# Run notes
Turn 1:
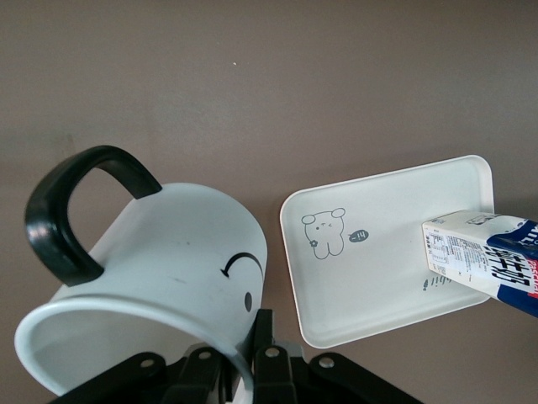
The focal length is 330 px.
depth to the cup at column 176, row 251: 13 cm
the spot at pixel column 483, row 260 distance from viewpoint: 36 cm
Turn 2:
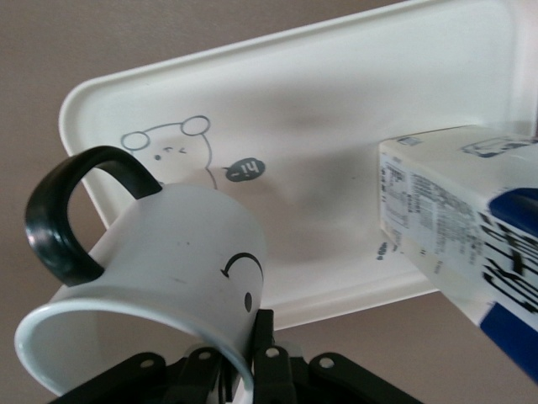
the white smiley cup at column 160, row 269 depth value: 12 cm
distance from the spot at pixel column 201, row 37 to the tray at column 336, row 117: 10 cm
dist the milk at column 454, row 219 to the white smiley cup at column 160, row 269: 14 cm
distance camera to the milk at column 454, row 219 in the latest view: 16 cm
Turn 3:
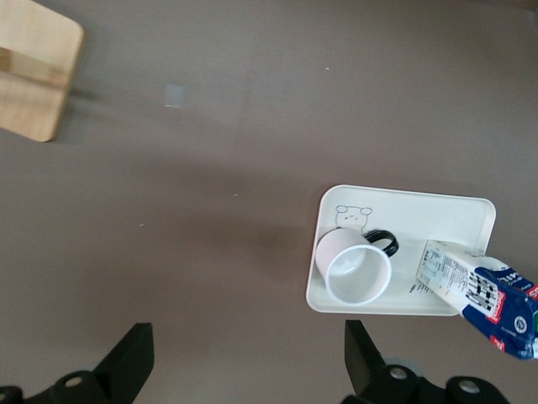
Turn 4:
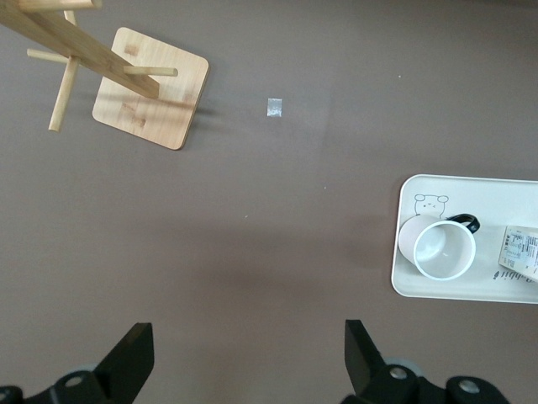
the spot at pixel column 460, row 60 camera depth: 54 cm
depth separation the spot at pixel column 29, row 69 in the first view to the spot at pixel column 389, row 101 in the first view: 7 cm
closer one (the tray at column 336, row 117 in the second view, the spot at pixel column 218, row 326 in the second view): the spot at pixel column 218, row 326 in the second view
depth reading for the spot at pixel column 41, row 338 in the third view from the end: 13 cm
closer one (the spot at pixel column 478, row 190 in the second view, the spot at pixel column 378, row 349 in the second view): the spot at pixel column 478, row 190 in the second view
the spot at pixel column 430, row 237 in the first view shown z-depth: 44 cm
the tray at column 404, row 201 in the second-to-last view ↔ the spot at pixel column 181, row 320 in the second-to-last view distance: 41 cm
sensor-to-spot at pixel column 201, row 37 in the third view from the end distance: 19 cm
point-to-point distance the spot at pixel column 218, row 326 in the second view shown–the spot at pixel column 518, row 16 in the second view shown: 25 cm
